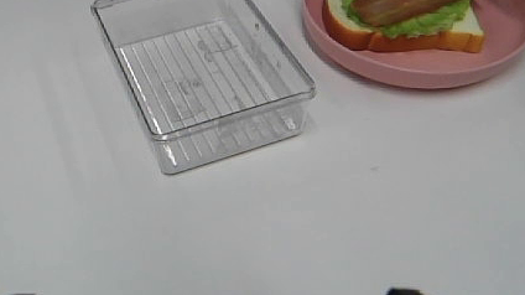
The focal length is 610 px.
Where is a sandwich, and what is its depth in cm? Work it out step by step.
Position in the image: (409, 5)
Opposite edges: (323, 4), (471, 5)
Span in the image = √((471 - 323)² + (5 - 4)²) = 148 px
Real span ≈ 13.0 cm
Depth = focal length × real span / span in the image = 610 × 13.0 / 148 = 53.6 cm
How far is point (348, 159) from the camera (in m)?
0.479
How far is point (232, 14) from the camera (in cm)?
58.1
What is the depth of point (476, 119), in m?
0.502
